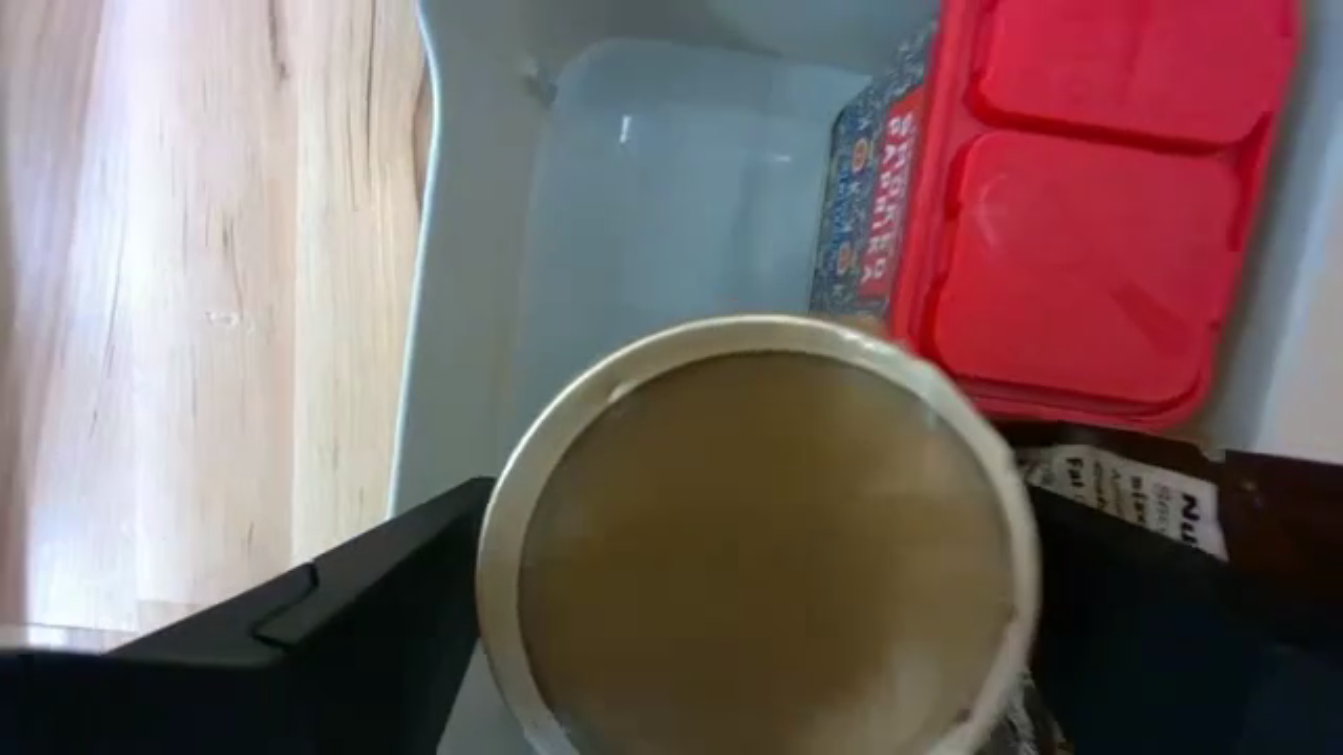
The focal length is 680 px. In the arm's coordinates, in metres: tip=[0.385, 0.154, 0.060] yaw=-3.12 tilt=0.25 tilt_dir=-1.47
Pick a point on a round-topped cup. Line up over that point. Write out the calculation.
Round-topped cup: at (756, 548)
Where the gripper would land: (740, 502)
Error right in the picture ≈ -0.001 m
Error up in the picture ≈ 0.003 m
Picture right, in the arm's axes = (cos(yaw), sin(yaw)) = (cos(-3.12), sin(-3.12)) = (-1.000, -0.022)
Picture up, in the arm's axes = (-sin(yaw), cos(yaw)) = (0.022, -1.000)
Move = error right × picture right + error up × picture up = -0.001 × (-1.000, -0.022) + 0.003 × (0.022, -1.000) = (0.001, -0.003) m
Goal = tip + move = (0.385, 0.154) + (0.001, -0.003) = (0.386, 0.151) m
Distance to move = √(0.001² + (-0.003)²) = 0.003 m
Lined up to begin with (within 0.02 m)? 0.003 < 0.02, so yes
